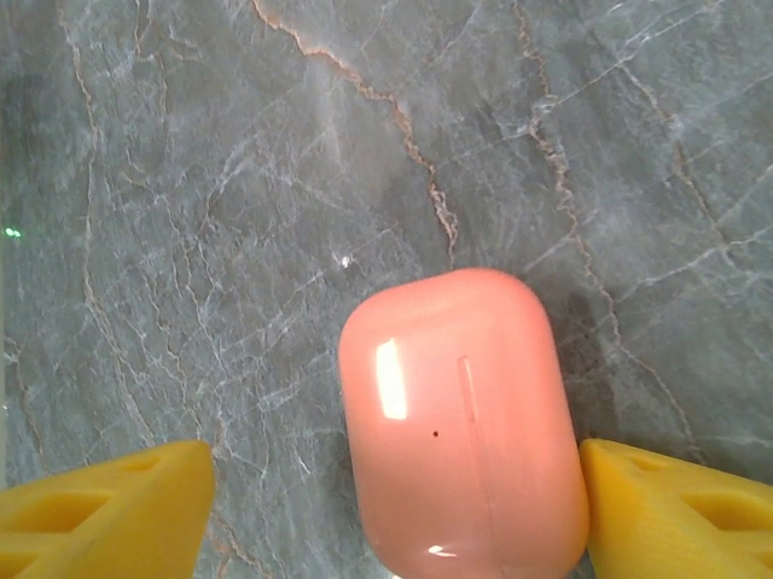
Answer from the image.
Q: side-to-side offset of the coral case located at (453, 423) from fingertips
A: Looks like 1.0cm to the right.
